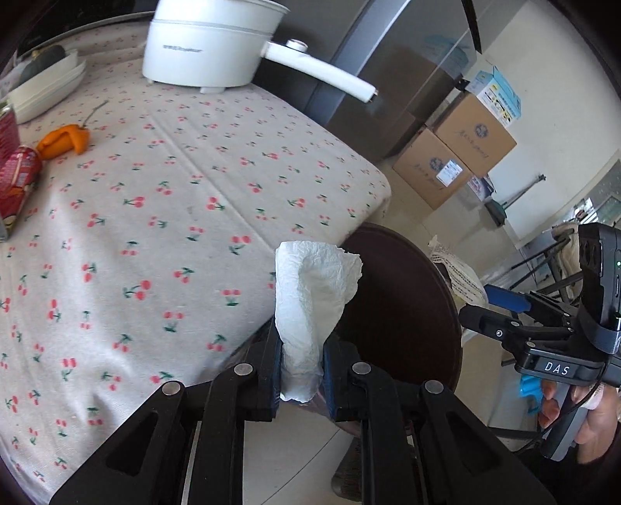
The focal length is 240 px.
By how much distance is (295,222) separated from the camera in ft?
0.647

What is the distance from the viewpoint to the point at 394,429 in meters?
0.049

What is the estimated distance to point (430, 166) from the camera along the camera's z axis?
0.983 meters

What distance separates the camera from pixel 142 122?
192mm

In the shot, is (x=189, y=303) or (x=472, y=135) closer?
(x=189, y=303)

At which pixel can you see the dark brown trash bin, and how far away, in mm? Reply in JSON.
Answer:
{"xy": [411, 310], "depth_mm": 349}

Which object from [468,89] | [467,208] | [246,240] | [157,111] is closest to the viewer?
[246,240]

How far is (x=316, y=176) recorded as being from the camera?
249 millimetres

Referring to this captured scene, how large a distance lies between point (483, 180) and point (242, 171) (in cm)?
251.8

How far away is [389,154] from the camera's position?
0.974m

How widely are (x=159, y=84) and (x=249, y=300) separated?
15.13 inches

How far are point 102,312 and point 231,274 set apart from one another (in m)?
0.088

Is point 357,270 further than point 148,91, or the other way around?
point 148,91

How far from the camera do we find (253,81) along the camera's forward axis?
0.481 meters

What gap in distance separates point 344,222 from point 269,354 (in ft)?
0.542

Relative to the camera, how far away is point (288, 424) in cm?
36.9

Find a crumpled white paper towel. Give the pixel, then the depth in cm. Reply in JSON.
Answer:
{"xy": [310, 295], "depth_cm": 10.0}

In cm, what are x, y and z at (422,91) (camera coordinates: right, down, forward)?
(41.1, -59.4, 59.3)

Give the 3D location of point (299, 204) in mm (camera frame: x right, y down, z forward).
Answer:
(-4, -52, 212)
